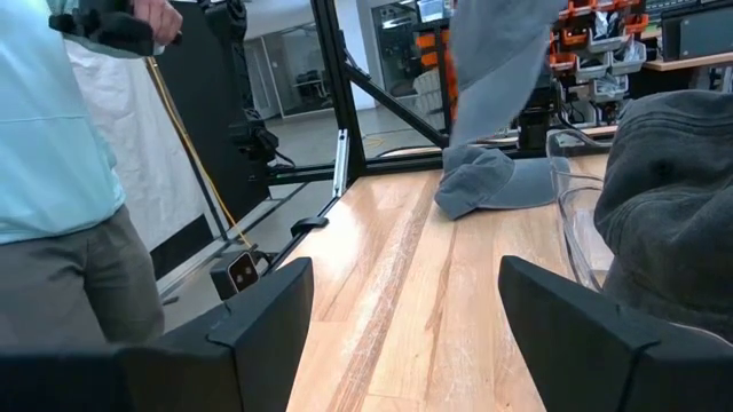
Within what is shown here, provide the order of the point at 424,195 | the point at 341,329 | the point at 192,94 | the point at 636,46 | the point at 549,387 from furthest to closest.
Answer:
the point at 192,94, the point at 636,46, the point at 424,195, the point at 341,329, the point at 549,387

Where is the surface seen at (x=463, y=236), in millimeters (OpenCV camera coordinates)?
(125, 37, 492)

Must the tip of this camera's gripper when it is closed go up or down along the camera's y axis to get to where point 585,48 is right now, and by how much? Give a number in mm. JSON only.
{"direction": "up", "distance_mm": 921}

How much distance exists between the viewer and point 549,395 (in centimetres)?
8.2

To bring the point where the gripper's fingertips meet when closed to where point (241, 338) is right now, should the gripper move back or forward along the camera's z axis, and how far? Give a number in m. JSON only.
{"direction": "back", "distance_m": 0.047}

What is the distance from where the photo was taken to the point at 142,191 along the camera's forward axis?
92.57 inches

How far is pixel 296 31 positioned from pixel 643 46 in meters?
3.634

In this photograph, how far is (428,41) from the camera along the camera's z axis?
2882mm

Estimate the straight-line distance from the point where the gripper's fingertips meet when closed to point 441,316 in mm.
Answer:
268

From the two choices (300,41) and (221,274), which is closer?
(221,274)

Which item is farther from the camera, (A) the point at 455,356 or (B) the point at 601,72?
(B) the point at 601,72

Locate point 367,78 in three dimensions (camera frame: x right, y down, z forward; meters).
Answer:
(-0.004, -0.265, 0.753)

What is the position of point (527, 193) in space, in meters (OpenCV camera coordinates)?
(0.230, -0.022, 0.538)

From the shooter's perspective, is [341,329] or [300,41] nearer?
[341,329]

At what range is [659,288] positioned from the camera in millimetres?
199

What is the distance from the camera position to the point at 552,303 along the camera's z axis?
3.14 inches

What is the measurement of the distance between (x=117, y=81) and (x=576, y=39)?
2654mm

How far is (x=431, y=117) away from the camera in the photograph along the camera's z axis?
3.056 metres

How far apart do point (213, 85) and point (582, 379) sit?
3230 mm

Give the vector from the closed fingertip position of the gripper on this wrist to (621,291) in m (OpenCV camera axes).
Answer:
(0.158, 0.037, 0.137)

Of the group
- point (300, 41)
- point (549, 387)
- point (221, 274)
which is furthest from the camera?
point (300, 41)

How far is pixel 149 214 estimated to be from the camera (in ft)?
7.889

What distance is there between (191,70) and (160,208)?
3.381 ft

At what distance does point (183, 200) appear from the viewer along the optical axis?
267.9 cm

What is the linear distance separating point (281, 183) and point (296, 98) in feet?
13.381

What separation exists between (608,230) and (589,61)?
2345mm

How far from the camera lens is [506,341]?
31.0 cm
